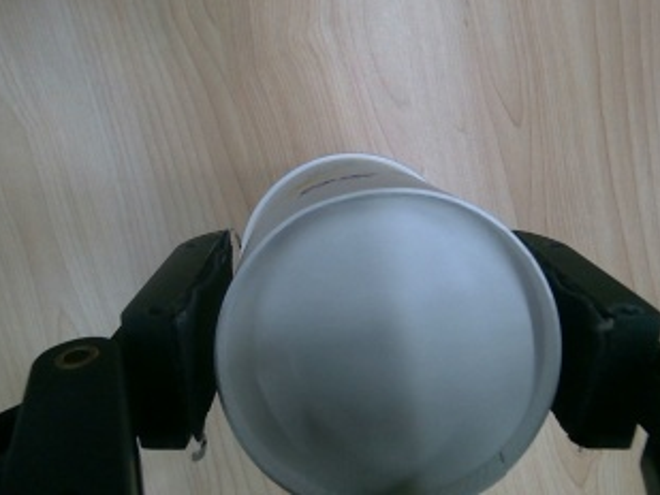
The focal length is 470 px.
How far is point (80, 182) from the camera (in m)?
0.263
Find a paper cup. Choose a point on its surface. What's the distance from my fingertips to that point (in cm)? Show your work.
Where the fingertips would meet: pixel (366, 274), depth ≈ 11.2 cm
Paper cup: pixel (389, 338), depth ≈ 7.4 cm
Ahead = object depth - fingertip depth = 7.4 - 11.2 = -3.8 cm
Right of the fingertips ≈ 0.1 cm
Down from the fingertips ≈ 0.7 cm
Distance = √(ahead² + right² + down²) = √((-3.8)² + 0.1² + 0.7²) = 3.9 cm
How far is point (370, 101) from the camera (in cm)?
26.1
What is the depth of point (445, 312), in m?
0.074
